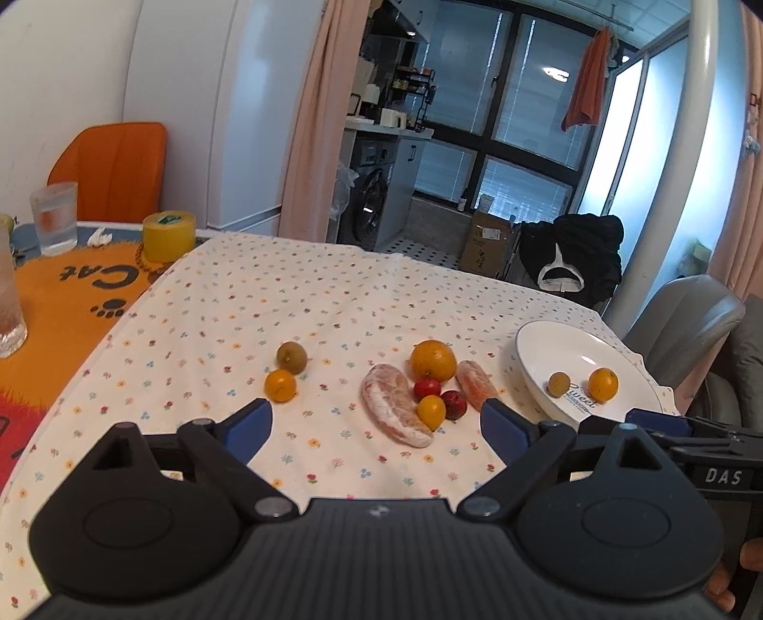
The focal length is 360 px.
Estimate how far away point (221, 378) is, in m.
0.28
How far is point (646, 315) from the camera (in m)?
1.08
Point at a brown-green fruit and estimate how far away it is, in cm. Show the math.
Pixel: (292, 358)
Edge pixels: (278, 350), (306, 364)
Size in the image = sqrt((306 - 278)^2 + (364 - 350)^2) = 31 px
Real size ≈ 2.7 cm
Distance from the camera = focal length * real size / size in the image = 360 * 2.7 / 31 = 31.4 cm
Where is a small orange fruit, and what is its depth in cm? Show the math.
Pixel: (433, 360)
Edge pixels: (410, 358), (456, 363)
Size in the image = sqrt((456 - 410)^2 + (363 - 358)^2) = 46 px
Real size ≈ 4.2 cm
Distance from the camera = focal length * real size / size in the image = 360 * 4.2 / 46 = 32.9 cm
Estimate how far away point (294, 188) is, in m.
1.16
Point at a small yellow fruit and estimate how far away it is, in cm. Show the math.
Pixel: (430, 409)
Edge pixels: (421, 399), (443, 421)
Size in the image = sqrt((443 - 421)^2 + (421 - 399)^2) = 31 px
Real size ≈ 2.6 cm
Distance from the camera = focal length * real size / size in the image = 360 * 2.6 / 31 = 30.2 cm
